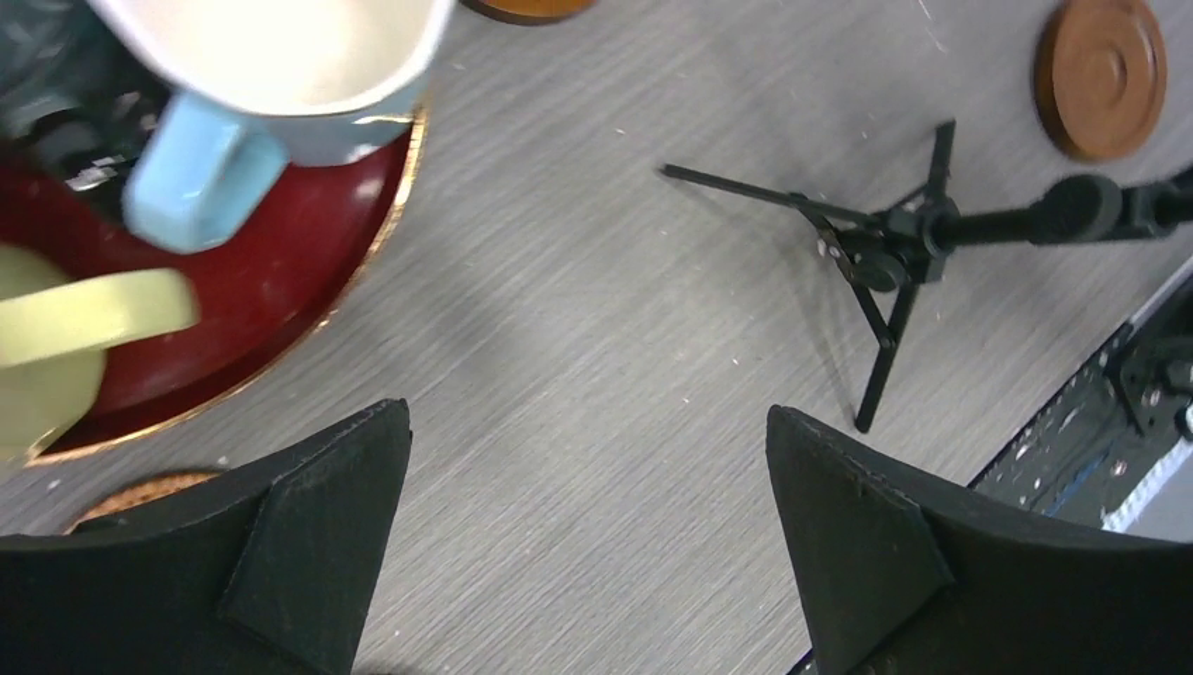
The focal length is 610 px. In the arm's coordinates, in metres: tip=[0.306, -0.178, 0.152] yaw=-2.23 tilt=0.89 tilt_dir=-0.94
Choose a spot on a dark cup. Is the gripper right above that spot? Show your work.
Dark cup: at (85, 99)
Spot straight below the gripper: (491, 371)
Offset right in the picture ≈ -0.123 m
Offset up in the picture ≈ 0.082 m
Picture right, in the arm's axes = (cos(yaw), sin(yaw)) = (cos(-2.23), sin(-2.23)) = (-0.612, -0.790)
Picture up, in the arm's axes = (-sin(yaw), cos(yaw)) = (0.790, -0.612)
Move = offset right × picture right + offset up × picture up = -0.123 × (-0.612, -0.790) + 0.082 × (0.790, -0.612) = (0.140, 0.047) m
Goal = tip + move = (0.306, -0.178) + (0.140, 0.047) = (0.446, -0.131) m
Distance to move = √(0.140² + 0.047²) = 0.148 m
Lined up (within 0.02 m)? 0.148 ≥ 0.02, so no
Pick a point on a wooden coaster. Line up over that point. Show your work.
Wooden coaster: at (1099, 59)
Spot straight below the gripper: (491, 371)
Offset right in the picture ≈ 0.388 m
Offset up in the picture ≈ 0.193 m
Picture right, in the arm's axes = (cos(yaw), sin(yaw)) = (cos(-2.23), sin(-2.23)) = (-0.612, -0.790)
Picture up, in the arm's axes = (-sin(yaw), cos(yaw)) = (0.790, -0.612)
Move = offset right × picture right + offset up × picture up = 0.388 × (-0.612, -0.790) + 0.193 × (0.790, -0.612) = (-0.085, -0.425) m
Goal = tip + move = (0.306, -0.178) + (-0.085, -0.425) = (0.221, -0.603) m
Distance to move = √((-0.085)² + (-0.425)²) = 0.433 m
Already lined up (within 0.02 m)? 0.433 ≥ 0.02, so no
